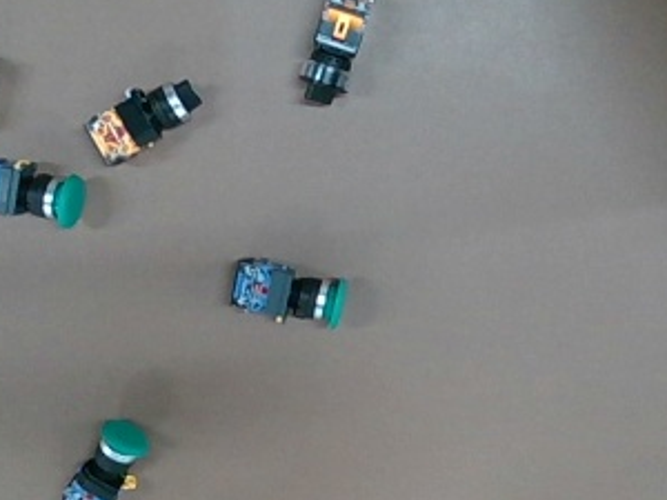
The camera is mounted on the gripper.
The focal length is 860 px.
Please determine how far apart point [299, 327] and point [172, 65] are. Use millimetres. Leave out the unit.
207

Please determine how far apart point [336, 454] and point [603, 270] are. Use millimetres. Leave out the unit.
241

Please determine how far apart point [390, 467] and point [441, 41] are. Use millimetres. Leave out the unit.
316

